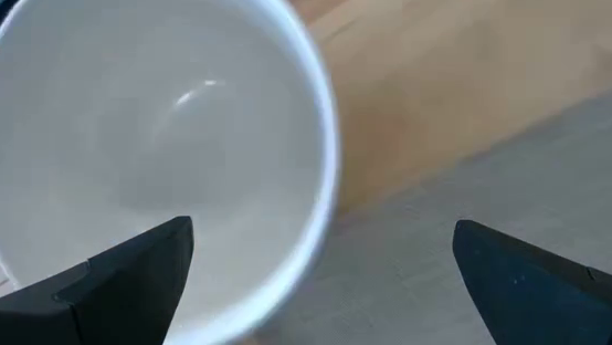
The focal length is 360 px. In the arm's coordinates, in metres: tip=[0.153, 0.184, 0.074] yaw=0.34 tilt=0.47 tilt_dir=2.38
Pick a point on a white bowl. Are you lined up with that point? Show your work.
White bowl: at (211, 140)
Where the gripper would land: (354, 220)
Gap right in the picture ≈ -0.086 m
Gap up in the picture ≈ 0.047 m
Picture right, in the arm's axes = (cos(yaw), sin(yaw)) = (cos(0.34), sin(0.34)) = (0.943, 0.333)
Picture up, in the arm's axes = (-sin(yaw), cos(yaw)) = (-0.333, 0.943)
Move = gap right * picture right + gap up * picture up = -0.086 * (0.943, 0.333) + 0.047 * (-0.333, 0.943) = (-0.097, 0.016) m
New position = tip + move = (0.153, 0.184) + (-0.097, 0.016) = (0.056, 0.200) m
Distance to move = sqrt((-0.097)^2 + 0.016^2) = 0.098 m
Lined up (within 0.02 m)? 0.098 >= 0.02, so no
